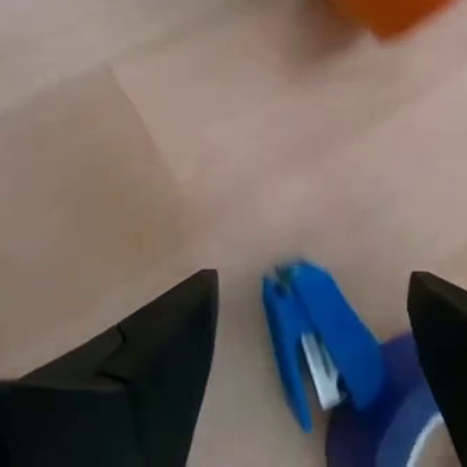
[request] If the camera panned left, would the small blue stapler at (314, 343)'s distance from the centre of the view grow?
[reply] yes
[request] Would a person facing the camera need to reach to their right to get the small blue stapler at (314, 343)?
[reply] no
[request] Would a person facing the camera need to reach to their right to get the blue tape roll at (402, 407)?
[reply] no
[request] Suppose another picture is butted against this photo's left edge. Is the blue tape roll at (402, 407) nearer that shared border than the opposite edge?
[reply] no
